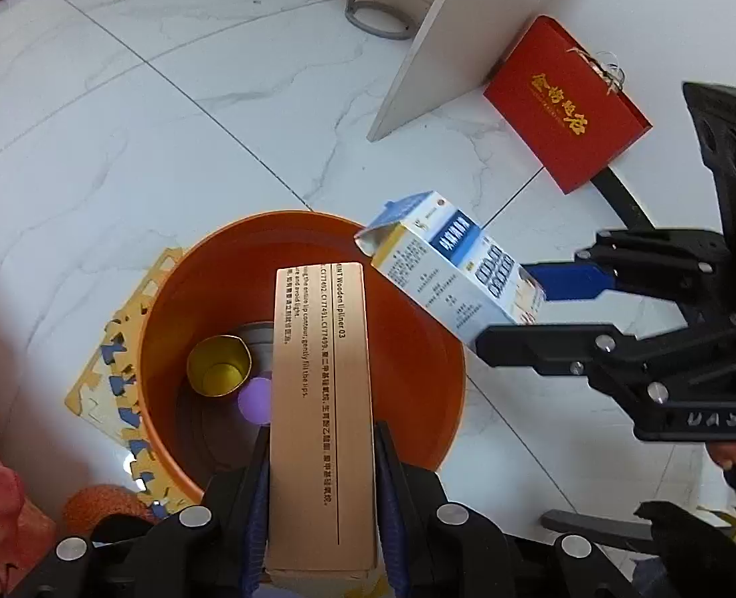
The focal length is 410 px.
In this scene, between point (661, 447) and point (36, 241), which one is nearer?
point (36, 241)

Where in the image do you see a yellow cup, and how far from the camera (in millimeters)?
[219,366], 450 millimeters

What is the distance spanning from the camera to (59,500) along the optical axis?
41.0cm

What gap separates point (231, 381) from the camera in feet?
1.502

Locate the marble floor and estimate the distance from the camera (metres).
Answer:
[164,104], 0.705 metres

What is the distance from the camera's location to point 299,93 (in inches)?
32.11

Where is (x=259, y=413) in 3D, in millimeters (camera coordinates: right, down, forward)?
(-123, 131, 447)

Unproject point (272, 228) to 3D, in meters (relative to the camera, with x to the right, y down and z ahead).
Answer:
(-0.069, -0.053, 0.295)

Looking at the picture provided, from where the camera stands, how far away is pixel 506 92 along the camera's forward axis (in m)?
0.954

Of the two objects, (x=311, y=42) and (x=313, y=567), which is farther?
(x=311, y=42)

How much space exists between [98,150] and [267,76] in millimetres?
400

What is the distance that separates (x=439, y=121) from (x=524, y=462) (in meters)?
0.764

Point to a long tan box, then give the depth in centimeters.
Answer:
(321, 405), 10.3 centimeters

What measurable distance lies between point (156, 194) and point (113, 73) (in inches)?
15.89

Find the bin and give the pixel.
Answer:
(164, 352)

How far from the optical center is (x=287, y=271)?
128mm

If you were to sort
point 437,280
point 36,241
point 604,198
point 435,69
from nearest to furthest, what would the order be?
point 437,280 → point 36,241 → point 435,69 → point 604,198

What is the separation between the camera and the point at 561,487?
682mm

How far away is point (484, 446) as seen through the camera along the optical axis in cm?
66.0

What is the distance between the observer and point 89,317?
0.524m

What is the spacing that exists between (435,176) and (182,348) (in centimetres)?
63.8
